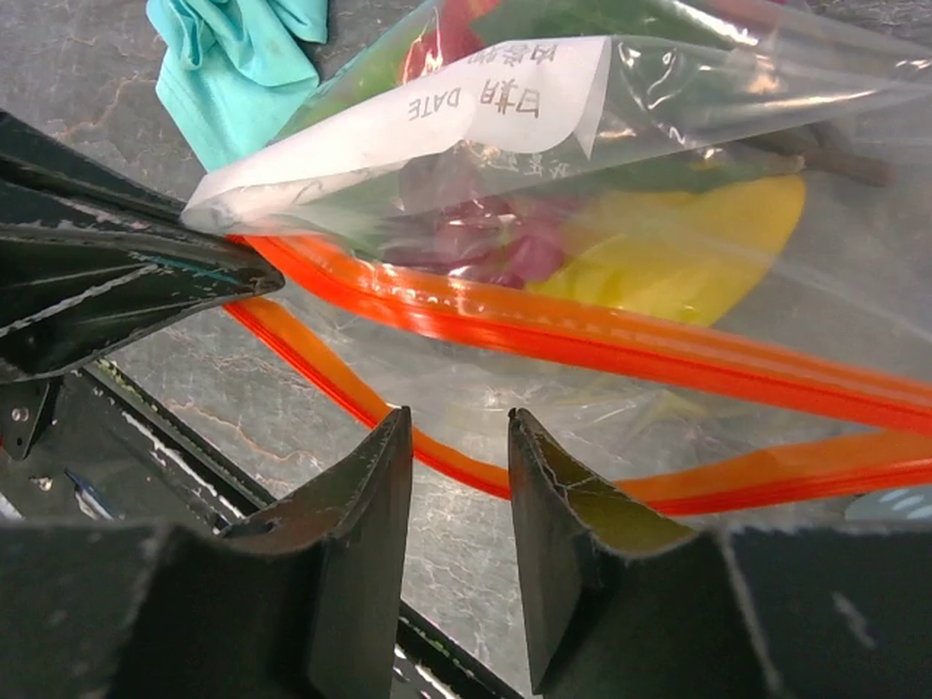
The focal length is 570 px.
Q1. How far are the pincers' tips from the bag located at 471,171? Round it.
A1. 6 cm

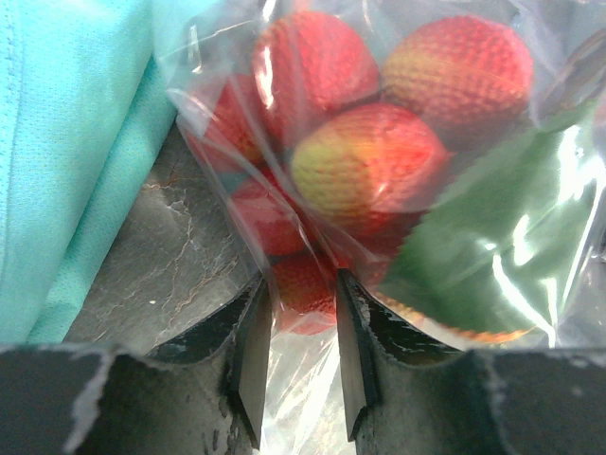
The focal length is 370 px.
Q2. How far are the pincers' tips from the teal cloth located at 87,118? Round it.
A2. 9 cm

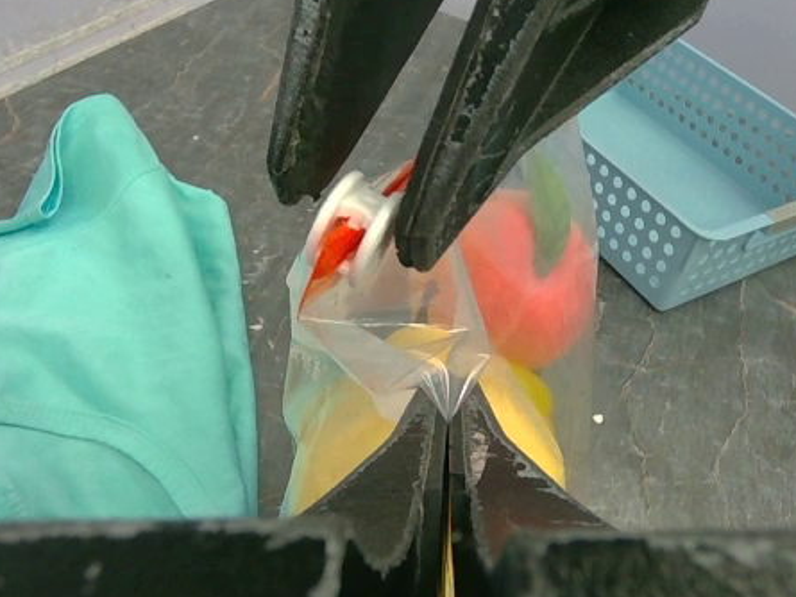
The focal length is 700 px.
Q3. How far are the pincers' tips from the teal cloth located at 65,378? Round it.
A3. 31 cm

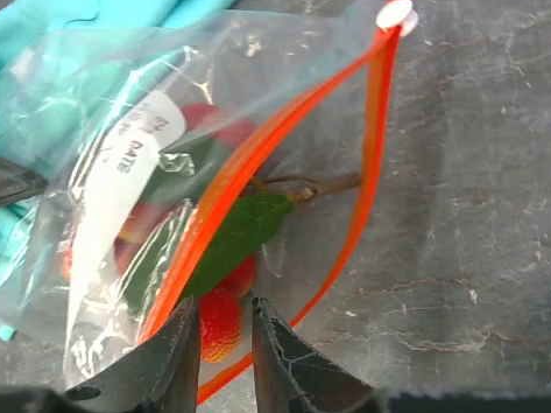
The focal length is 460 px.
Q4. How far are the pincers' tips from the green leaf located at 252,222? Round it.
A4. 8 cm

